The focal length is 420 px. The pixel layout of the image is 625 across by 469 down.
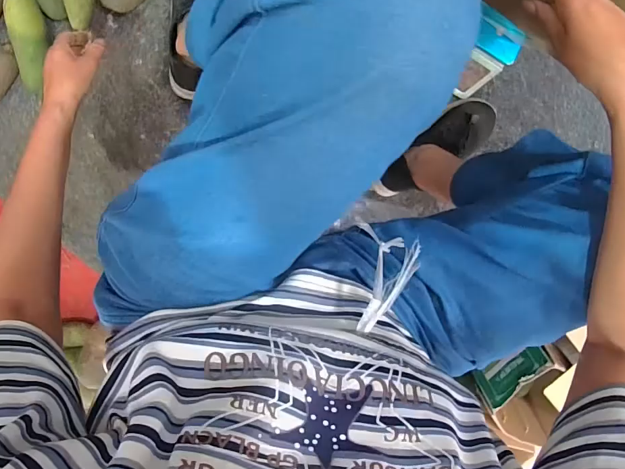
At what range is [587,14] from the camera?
21.5cm

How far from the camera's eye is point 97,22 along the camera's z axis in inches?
19.91

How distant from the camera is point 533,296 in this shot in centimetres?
32.9

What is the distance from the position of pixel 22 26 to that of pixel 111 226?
388 millimetres

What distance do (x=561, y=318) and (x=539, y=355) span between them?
0.382 m

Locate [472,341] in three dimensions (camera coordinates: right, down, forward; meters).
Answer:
(0.161, 0.108, 0.389)

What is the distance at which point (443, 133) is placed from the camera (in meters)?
0.603

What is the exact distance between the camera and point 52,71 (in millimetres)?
353

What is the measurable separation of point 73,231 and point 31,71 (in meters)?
0.309

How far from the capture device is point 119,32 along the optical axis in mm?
527

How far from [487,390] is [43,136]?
0.772 metres

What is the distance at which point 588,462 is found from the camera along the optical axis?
19.6 centimetres

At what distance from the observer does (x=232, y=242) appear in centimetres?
25.0

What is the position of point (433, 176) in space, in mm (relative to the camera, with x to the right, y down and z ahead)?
(167, -80, 554)

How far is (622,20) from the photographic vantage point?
210 millimetres

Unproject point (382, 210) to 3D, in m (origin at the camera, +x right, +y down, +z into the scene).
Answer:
(0.089, -0.031, 0.528)
